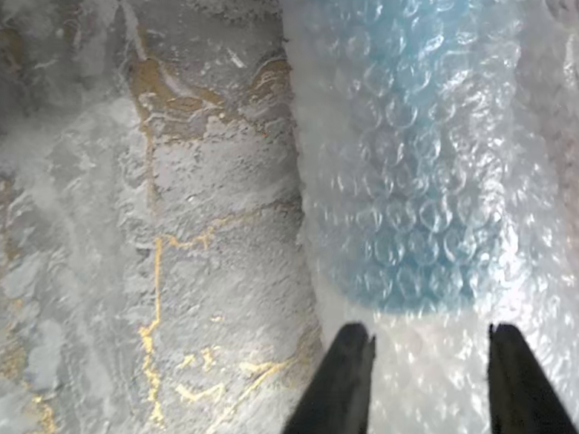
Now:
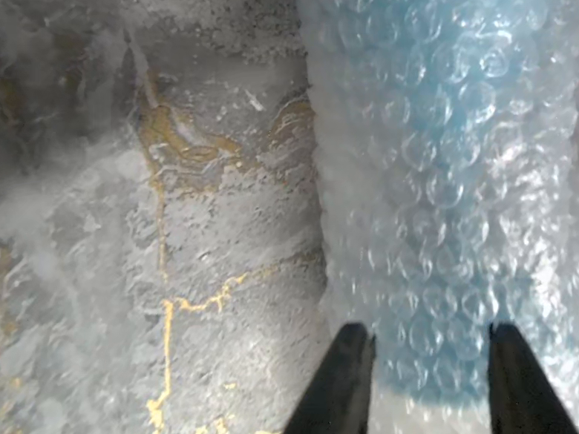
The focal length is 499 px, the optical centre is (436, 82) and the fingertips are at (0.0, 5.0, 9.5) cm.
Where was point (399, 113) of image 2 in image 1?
[361, 46]
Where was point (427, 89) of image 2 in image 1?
[384, 23]
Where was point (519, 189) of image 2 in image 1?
[466, 109]
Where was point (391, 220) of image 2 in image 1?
[356, 145]
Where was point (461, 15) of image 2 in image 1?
out of view
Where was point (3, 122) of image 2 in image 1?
[6, 67]
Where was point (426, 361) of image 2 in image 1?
[390, 271]
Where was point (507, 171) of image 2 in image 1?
[455, 93]
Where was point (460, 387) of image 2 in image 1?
[421, 293]
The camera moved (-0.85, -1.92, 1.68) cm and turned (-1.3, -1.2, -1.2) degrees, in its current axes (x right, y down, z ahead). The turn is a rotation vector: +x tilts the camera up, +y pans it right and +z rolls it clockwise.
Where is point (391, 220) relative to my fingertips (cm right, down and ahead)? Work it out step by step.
In image 1: (356, 145)
Lens distortion: small
Corrected for the turn = (356, 145) rotated by (1.3, 1.2, 1.2) degrees = (366, 132)
Disparity in y = 132 - 220 = -88 px
Pixels from centre = 132 - 82 = 50 px
Depth = (focal length * move down - pixels from centre * move ahead) / disparity = (499 * (-1.92) - 50 * 1.68) / (-88) = (-958.08 - 84) / (-88) = -1042.08 / (-88) = 11.8 cm
Right of the camera ~ -1.1 cm
Down from the camera ~ 3.1 cm
From the fingertips = (right, down, depth) - fingertips = (-1.1, 3.1, 11.8) - (0.0, 5.0, 9.5) = (-1.1, -1.9, 2.3) cm
Is that point where the fingertips would close? no
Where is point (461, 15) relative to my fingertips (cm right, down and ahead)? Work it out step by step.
In image 1: out of view, so can't triangulate
Depth ~ 12.5 cm
Right of the camera = (x - centre x) * depth / focal length = (461 - 436) * 12.5 / 499 = 0.6 cm
Down from the camera = (y - centre y) * depth / focal length = (15 - 82) * 12.5 / 499 = -1.7 cm
From the fingertips = (right, down, depth) - fingertips = (0.6, -1.7, 12.5) - (0.0, 5.0, 9.5) = (0.6, -6.7, 3.0) cm
Is that point where the fingertips would close? no
